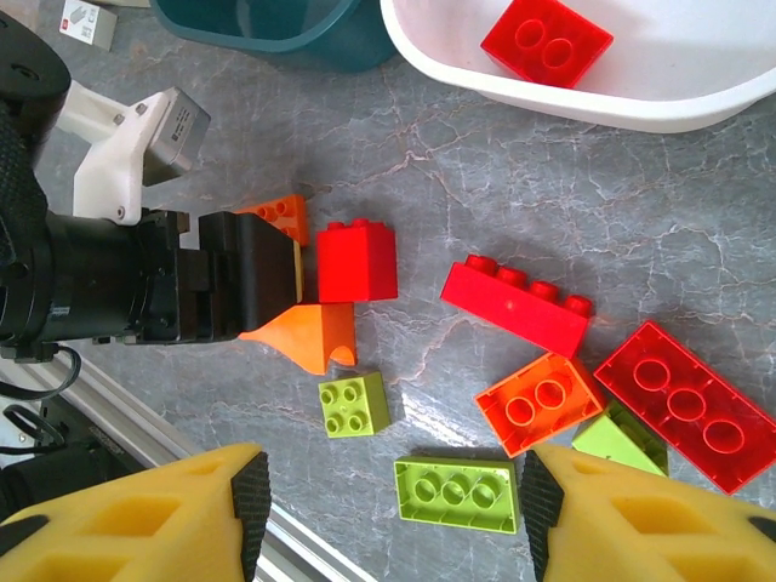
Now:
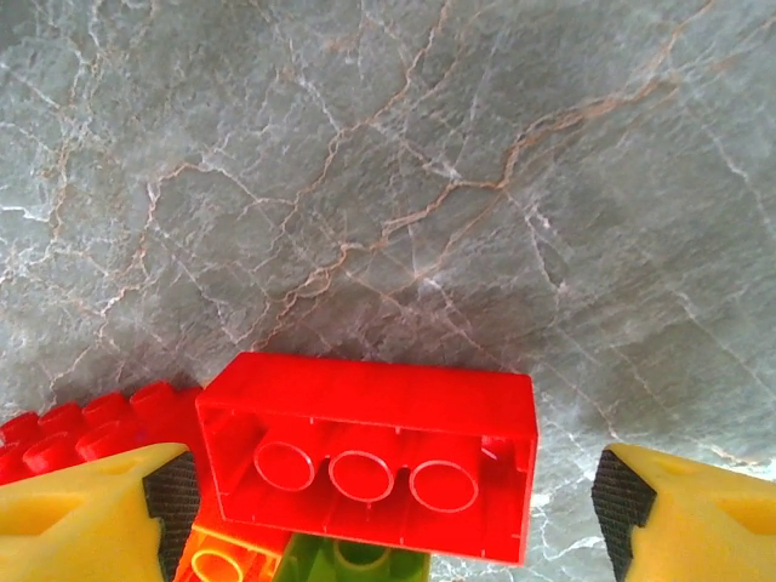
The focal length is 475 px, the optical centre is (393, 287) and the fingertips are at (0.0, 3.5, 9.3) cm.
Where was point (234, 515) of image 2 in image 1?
[601, 376]
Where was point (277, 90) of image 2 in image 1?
out of view
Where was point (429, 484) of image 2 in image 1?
[717, 430]
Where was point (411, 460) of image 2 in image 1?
[719, 414]
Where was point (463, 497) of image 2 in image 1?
[727, 447]
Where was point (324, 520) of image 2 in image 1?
[642, 408]
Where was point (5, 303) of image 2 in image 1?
[536, 210]
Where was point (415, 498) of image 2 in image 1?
[702, 432]
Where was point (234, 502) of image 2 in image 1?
[606, 371]
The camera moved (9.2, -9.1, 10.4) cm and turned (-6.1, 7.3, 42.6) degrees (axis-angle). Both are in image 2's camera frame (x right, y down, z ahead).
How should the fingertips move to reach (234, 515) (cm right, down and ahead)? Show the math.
In image 1: (601, 376)
Lens distortion: small
With the camera's turn undone = (601, 376) rotated by (6.1, -7.3, -42.6) degrees = (525, 191)
Parallax in y = 191 − 515 = -324 px
Pixels from centre = 191 − 287 = -96 px
Depth = (focal length × move down − pixels from centre × move ahead) ÷ parallax = (475 × (-9.1) − (-96) × 10.4) ÷ (-324) = (-4322.5 − (-998.4)) ÷ (-324) = -3324.1 ÷ (-324) = 10.3 cm
Right of the camera = (x − centre x) × depth ÷ focal length = (234 − 393) × 10.3 ÷ 475 = -3.4 cm
Down from the camera = (y − centre y) × depth ÷ focal length = (515 − 287) × 10.3 ÷ 475 = 4.9 cm
From the fingertips = (right, down, depth) − fingertips = (-3.4, 4.9, 10.3) − (0.0, 3.5, 9.3) = (-3.4, 1.4, 1.0) cm
Between the fingers? maybe
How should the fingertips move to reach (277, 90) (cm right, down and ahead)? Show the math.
In image 1: out of view, so can't triangulate
Depth ≈ 8.8 cm
Right of the camera = (x − centre x) × depth ÷ focal length = (277 − 393) × 8.8 ÷ 475 = -2.1 cm
Down from the camera = (y − centre y) × depth ÷ focal length = (90 − 287) × 8.8 ÷ 475 = -3.6 cm
From the fingertips = (right, down, depth) − fingertips = (-2.1, -3.6, 8.8) − (0.0, 3.5, 9.3) = (-2.1, -7.1, -0.5) cm
Between the fingers? no
